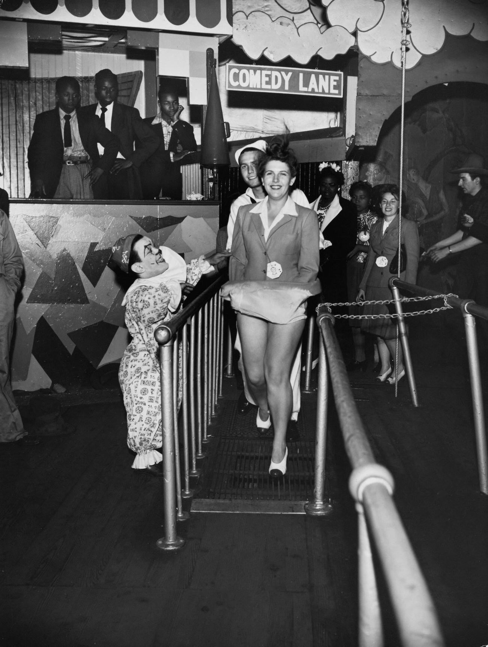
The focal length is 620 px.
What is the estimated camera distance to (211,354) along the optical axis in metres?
4.94

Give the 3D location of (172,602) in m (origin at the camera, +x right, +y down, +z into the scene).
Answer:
(-0.31, 1.21, 2.68)

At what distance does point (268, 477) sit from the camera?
12.9ft

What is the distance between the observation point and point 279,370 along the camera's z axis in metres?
3.84

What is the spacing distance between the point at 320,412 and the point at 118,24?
5.53m

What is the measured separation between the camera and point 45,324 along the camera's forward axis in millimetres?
6379

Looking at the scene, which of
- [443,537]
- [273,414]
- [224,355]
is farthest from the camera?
[224,355]

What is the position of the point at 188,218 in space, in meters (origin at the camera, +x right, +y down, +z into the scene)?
(-0.61, -1.14, 6.69)

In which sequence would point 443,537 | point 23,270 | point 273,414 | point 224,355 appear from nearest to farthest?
1. point 443,537
2. point 273,414
3. point 23,270
4. point 224,355

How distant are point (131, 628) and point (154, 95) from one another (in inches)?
287

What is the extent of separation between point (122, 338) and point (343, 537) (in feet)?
13.1

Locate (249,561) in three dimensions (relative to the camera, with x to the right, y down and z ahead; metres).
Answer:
(0.03, 1.16, 3.00)

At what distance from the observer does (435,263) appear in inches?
336

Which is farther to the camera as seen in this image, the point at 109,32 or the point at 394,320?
the point at 109,32

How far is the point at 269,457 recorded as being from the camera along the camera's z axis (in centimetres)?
428

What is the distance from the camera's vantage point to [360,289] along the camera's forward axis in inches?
256

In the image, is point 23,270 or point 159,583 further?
point 23,270

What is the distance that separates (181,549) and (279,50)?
6.71 m

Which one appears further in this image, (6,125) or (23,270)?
(6,125)

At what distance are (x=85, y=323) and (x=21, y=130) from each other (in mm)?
3239

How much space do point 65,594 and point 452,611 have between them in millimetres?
1681

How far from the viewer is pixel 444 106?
8773 mm

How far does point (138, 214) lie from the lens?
6488 millimetres
